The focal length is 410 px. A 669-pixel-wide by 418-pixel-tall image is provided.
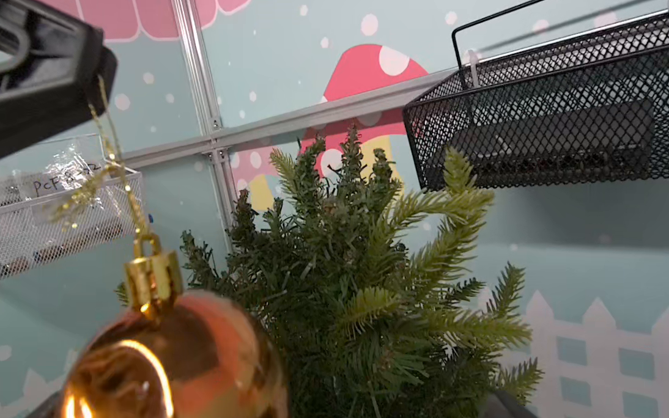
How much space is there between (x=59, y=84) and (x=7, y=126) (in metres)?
0.016

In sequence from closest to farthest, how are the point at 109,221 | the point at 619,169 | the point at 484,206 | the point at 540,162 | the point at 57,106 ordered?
the point at 57,106 < the point at 484,206 < the point at 619,169 < the point at 540,162 < the point at 109,221

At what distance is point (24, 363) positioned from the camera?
0.588m

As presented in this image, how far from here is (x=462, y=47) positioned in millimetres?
526

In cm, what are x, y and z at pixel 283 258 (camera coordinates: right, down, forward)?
(-3.1, 2.6, 23.6)

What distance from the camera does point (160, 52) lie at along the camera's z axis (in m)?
0.761

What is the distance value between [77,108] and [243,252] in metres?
0.151

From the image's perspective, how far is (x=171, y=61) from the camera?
2.554 ft

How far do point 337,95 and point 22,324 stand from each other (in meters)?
0.596

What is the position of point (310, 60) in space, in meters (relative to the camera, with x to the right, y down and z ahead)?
(-0.044, -0.232, 0.671)

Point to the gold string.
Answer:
(110,151)

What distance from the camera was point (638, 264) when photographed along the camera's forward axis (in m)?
0.486

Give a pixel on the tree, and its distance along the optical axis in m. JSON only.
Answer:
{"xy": [372, 309], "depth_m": 0.178}

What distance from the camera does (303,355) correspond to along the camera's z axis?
23.6cm

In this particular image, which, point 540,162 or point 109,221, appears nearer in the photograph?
point 540,162

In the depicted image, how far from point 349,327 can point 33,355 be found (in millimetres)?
634

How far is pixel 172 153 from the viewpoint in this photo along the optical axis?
75.9 cm

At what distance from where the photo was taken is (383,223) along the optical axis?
209mm

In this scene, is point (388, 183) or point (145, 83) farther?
point (145, 83)
